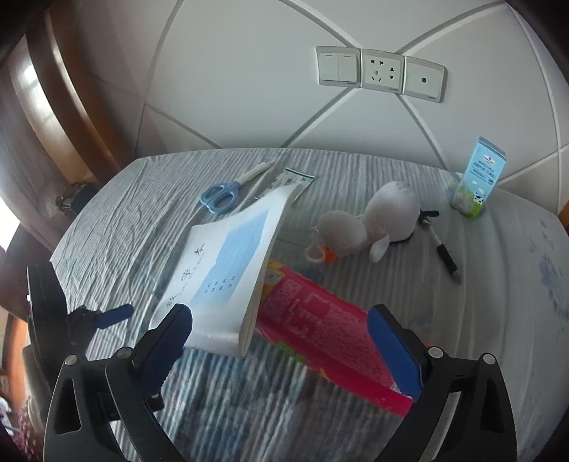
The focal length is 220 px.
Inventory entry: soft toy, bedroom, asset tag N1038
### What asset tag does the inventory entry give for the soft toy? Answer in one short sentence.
The asset tag is N1038.

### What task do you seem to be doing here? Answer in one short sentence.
I seem to be reaching over a bed to pick up or sort the items lying on it.

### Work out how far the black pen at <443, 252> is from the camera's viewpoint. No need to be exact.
22 cm

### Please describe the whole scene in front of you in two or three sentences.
My black gripper fingers are over a bed with a striped grey sheet and a pale padded headboard. Scattered on it are blue-handled scissors, a white and pale blue sheet-like item, a red package, a soft toy, a dark pen-like object and a small blue and green box. Switches and a socket are set in the headboard.

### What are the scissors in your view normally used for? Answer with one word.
Cutting

